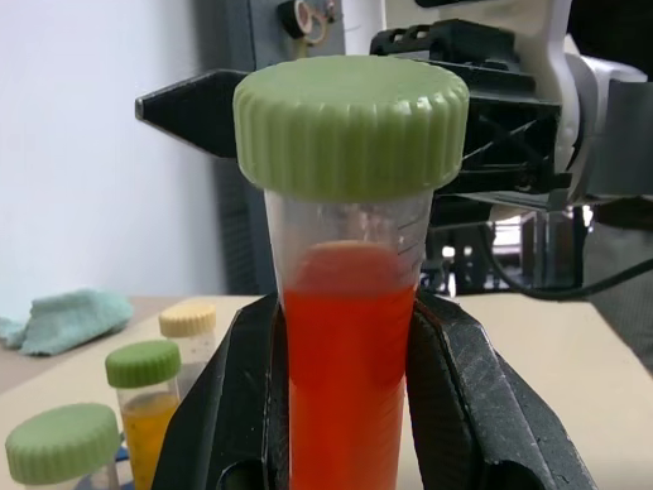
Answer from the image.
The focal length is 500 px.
<question>Depth reading at point (546,162)?</question>
<answer>6 inches</answer>
<question>Where in the image can you see the red tube? If it isn't there, say None.</question>
<answer>(346,403)</answer>
<question>For the log: distance between point (419,311) and point (490,392)?</question>
<answer>1 inch</answer>
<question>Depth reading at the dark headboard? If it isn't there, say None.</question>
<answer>None</answer>
